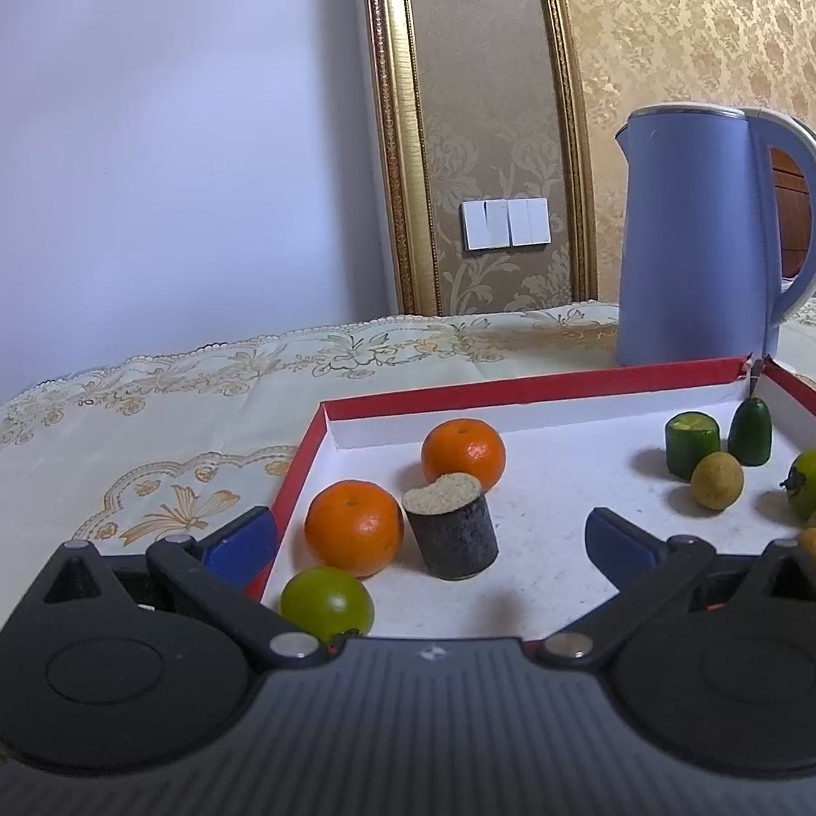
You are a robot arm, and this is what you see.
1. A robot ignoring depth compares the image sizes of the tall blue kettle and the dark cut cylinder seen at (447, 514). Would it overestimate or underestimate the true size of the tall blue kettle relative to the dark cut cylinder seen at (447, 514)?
underestimate
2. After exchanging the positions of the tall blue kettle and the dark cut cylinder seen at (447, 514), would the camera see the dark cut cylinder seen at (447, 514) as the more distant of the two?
yes
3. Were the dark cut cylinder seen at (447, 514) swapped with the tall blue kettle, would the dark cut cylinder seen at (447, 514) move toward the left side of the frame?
no
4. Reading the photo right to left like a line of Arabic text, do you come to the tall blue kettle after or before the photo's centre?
before
